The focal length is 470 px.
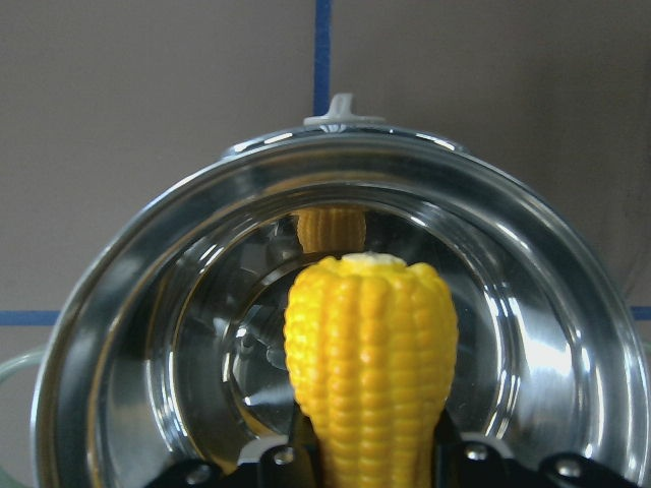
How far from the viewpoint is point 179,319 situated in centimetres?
24.3

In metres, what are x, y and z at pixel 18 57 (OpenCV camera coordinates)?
(-0.200, -0.119, 0.300)

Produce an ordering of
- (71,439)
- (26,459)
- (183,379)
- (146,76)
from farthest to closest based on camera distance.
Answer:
1. (26,459)
2. (146,76)
3. (183,379)
4. (71,439)

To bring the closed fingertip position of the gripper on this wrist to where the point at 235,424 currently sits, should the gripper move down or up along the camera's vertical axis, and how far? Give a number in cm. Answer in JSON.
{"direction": "down", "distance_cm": 4.7}

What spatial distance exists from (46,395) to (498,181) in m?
0.192

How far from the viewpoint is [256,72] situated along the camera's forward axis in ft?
1.001

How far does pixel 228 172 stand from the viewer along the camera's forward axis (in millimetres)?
180

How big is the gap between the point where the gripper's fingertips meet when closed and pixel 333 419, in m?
0.038

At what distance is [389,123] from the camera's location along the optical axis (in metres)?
0.310

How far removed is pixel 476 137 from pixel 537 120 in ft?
0.139

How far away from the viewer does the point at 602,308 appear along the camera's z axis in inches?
7.54

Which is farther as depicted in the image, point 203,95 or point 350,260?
point 203,95

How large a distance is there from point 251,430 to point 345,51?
0.800 ft

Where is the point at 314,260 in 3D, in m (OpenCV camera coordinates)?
(-0.008, 0.010, 0.259)

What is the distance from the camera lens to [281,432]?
0.916 feet

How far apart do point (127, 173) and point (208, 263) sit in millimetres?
116

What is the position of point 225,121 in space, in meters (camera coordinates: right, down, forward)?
(-0.068, -0.079, 0.307)

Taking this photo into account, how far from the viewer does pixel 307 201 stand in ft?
0.713

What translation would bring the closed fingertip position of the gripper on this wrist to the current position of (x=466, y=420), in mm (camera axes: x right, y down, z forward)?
(70, 48, 123)

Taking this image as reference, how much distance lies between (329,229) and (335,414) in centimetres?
13.2

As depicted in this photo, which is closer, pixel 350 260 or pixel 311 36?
pixel 350 260

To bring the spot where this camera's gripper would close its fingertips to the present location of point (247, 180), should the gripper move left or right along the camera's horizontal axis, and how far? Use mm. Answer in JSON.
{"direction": "left", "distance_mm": 44}

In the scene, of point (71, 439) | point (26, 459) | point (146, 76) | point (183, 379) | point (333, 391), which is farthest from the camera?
point (26, 459)

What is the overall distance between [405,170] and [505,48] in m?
0.176

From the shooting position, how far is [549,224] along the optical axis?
187 millimetres

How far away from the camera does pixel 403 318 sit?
11.6 cm

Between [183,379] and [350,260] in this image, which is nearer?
[350,260]
